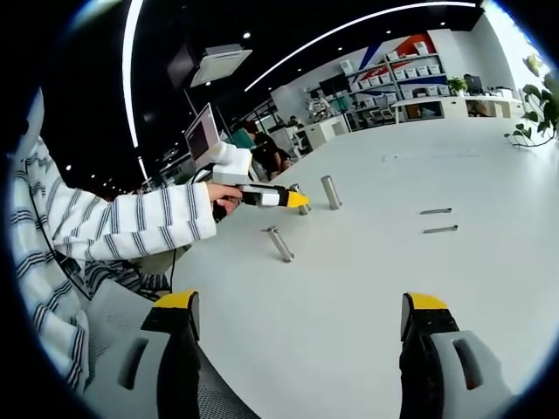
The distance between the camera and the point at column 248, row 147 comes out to 1.82 meters.
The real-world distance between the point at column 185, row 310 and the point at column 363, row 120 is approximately 5.57 meters.
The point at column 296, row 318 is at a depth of 0.18 meters.
